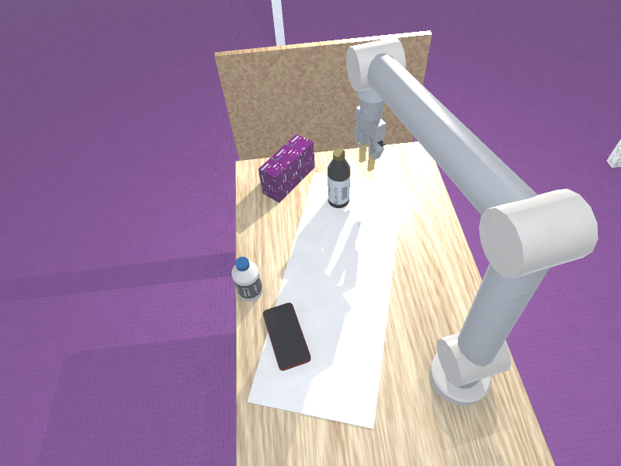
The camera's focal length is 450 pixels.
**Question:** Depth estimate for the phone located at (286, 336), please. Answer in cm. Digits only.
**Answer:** 98

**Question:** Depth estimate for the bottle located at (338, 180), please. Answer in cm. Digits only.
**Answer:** 112

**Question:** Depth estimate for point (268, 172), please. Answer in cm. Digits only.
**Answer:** 116

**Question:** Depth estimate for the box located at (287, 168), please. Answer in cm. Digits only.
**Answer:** 118

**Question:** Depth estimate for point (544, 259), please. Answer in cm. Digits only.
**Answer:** 51

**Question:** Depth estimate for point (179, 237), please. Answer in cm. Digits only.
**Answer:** 205

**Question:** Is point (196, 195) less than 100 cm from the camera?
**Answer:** No.

